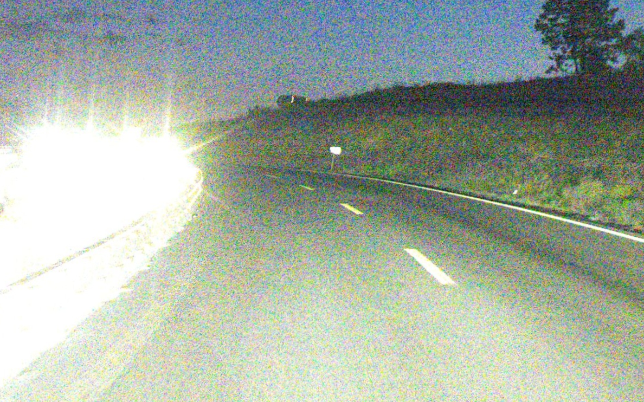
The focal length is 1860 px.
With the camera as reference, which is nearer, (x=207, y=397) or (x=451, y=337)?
(x=207, y=397)

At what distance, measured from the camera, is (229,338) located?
1437 centimetres

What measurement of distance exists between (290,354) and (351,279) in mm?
7174

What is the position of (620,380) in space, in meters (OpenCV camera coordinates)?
(1.95, 1.17, 12.16)

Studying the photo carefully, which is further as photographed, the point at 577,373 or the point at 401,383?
the point at 577,373

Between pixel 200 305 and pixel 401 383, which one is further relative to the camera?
pixel 200 305

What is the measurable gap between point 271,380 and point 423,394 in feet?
3.58

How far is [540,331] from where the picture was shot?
50.1 ft

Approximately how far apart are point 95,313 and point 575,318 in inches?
170

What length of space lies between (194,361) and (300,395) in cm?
191

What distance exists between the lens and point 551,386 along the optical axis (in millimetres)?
11757

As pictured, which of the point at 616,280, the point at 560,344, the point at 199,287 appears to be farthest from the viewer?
the point at 616,280

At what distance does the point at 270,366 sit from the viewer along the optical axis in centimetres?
1262

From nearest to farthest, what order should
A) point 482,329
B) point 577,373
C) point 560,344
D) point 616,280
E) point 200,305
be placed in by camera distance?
point 577,373 → point 560,344 → point 482,329 → point 200,305 → point 616,280

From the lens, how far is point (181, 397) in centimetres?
1116

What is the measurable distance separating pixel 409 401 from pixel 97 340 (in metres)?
3.94

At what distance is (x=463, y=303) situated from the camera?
58.9ft

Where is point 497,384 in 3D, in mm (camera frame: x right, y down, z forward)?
(1124, 1172, 11912)

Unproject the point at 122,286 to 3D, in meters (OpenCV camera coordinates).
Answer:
(-1.85, 0.79, 17.24)

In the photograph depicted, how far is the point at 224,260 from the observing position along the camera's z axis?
23477 millimetres

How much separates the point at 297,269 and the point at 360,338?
25.1 ft

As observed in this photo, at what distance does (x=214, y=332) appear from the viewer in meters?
14.9

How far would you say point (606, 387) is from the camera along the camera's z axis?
38.4 ft
